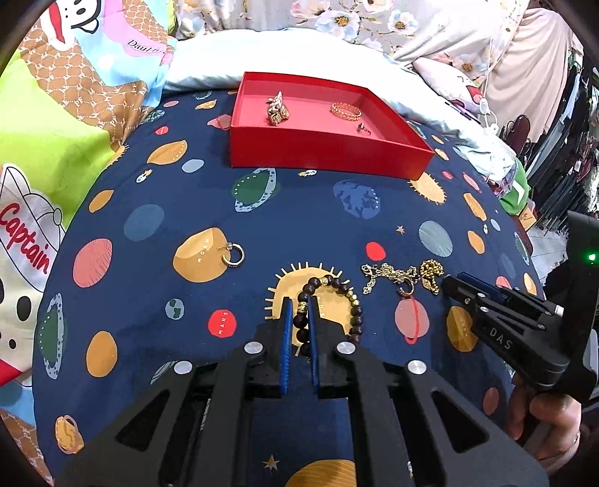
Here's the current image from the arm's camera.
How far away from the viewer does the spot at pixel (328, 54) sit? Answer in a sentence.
I'd estimate 642 millimetres.
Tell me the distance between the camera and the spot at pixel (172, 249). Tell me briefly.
Somewhere near 162 millimetres.
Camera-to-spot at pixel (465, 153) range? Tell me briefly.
About 511 millimetres.
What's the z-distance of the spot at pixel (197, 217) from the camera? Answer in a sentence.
That's 183 millimetres.
